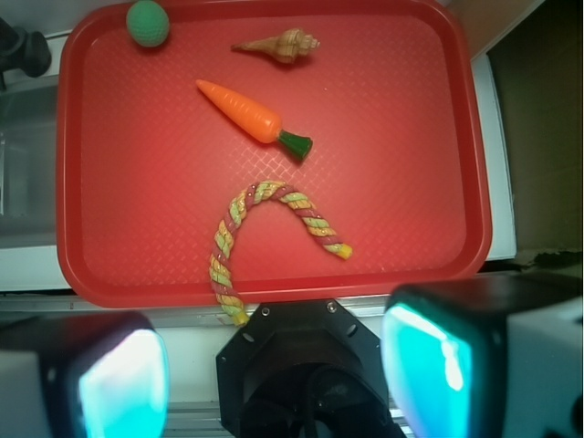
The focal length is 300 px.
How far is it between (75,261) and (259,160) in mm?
196

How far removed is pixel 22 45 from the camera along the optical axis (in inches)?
10.54

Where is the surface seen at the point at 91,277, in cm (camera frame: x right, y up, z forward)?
(-17.3, -5.1, 27.3)

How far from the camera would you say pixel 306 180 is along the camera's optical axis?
0.284 metres

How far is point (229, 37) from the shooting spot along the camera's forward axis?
29.4 centimetres

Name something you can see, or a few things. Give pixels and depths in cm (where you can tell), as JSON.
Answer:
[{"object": "green ball", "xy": [147, 23], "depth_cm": 26.6}, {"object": "tan seashell", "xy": [280, 43], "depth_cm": 27.1}, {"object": "orange toy carrot", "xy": [249, 116], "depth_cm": 27.5}, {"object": "braided rope toy", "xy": [235, 212]}, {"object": "red tray", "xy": [456, 164], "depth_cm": 28.8}]

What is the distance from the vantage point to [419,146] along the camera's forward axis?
28.9 cm

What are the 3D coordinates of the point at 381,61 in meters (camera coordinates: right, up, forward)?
(0.105, 0.163, 0.295)

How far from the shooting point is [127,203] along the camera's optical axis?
28.1cm

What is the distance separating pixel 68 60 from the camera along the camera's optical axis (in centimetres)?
28.0

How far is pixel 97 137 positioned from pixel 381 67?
290 millimetres

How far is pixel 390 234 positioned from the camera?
0.281m

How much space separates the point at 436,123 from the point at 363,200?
0.109 metres

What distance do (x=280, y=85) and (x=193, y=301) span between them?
8.65 inches

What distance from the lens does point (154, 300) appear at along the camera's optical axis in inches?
10.40
